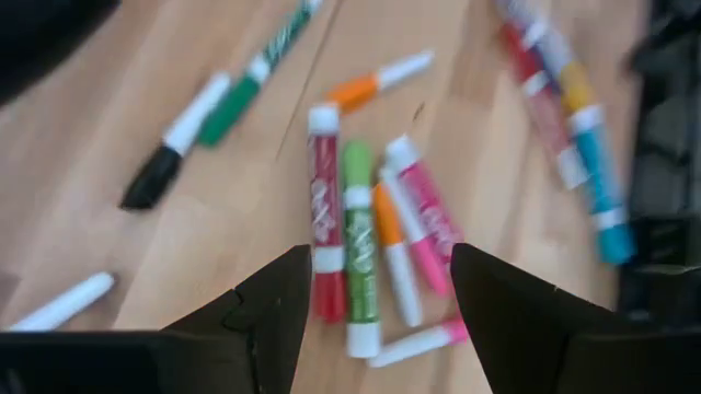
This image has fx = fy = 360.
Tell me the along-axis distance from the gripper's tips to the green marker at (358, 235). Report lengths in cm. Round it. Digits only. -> 9
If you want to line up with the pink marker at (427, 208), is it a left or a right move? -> right
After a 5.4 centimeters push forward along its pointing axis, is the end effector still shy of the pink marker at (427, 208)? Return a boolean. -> True
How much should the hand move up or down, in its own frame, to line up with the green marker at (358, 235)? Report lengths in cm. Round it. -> down by 3
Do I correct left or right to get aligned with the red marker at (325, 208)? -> left
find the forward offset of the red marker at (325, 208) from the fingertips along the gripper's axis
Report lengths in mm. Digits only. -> 90
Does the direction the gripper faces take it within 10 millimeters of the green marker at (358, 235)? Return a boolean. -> False
